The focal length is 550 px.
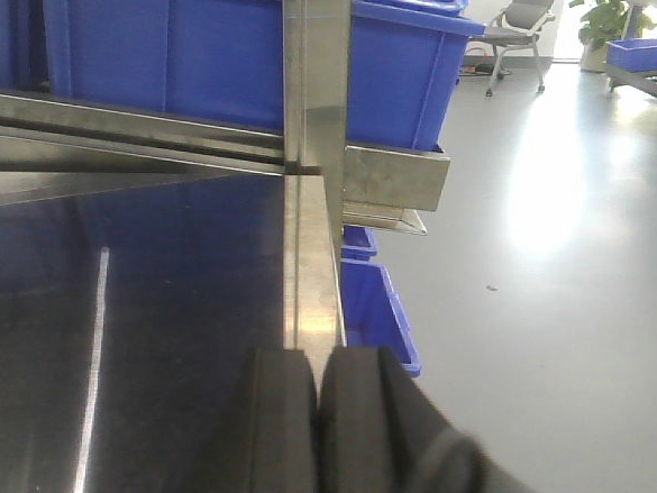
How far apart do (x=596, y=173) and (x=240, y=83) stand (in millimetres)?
2316

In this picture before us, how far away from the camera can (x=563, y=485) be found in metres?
1.121

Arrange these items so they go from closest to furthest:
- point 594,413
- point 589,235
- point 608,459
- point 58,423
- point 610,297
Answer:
1. point 58,423
2. point 608,459
3. point 594,413
4. point 610,297
5. point 589,235

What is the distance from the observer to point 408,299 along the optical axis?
1.658 meters

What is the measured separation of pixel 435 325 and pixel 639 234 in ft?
3.274

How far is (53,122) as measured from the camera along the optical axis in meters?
0.584

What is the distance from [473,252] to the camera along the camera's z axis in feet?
6.241

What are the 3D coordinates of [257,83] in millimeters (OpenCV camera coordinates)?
(-78, -180, 609)

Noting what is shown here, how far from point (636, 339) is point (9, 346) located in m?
1.584

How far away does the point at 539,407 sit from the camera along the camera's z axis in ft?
4.263

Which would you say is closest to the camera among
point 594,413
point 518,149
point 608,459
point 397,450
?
point 397,450

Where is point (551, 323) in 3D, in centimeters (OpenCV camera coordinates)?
(62.4, 21.7, 157.2)

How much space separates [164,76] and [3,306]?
0.336 metres

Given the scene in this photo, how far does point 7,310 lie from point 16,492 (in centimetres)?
14.8

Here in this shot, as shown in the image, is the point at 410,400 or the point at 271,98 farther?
the point at 271,98

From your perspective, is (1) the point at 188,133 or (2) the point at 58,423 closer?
(2) the point at 58,423

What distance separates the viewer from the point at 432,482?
81 millimetres

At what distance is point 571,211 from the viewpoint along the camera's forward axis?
7.166ft

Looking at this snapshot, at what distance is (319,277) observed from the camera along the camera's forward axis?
398 mm

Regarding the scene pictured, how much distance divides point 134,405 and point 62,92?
0.444m

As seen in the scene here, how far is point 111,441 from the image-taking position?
0.257 meters

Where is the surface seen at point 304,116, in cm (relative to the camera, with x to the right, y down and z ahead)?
(-2.4, -13.1, 55.5)

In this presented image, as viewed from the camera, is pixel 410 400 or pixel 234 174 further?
pixel 234 174
